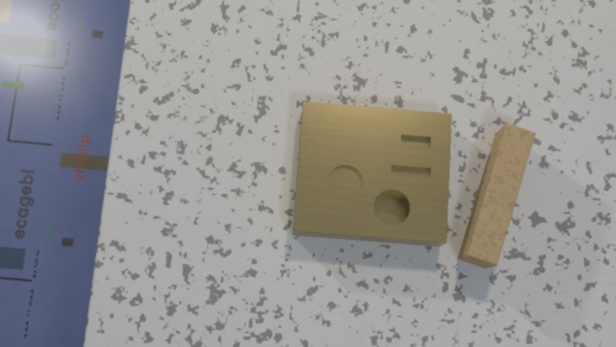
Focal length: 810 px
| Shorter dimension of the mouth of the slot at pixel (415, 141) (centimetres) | 1.0 |
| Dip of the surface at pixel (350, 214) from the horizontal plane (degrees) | 0 |
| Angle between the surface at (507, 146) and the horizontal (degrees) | 0 |
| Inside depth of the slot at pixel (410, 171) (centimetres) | 0.6 |
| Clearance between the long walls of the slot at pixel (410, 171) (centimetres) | 0.8 |
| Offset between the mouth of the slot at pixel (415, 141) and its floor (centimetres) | 0.7 |
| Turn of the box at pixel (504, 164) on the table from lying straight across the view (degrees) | 71 |
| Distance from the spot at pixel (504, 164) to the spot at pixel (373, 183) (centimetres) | 10.8 |
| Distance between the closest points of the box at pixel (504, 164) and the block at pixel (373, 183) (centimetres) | 1.7 |
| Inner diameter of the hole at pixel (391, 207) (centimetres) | 3.0 |
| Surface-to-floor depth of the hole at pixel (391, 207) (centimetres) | 2.3 |
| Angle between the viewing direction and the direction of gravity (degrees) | 11 |
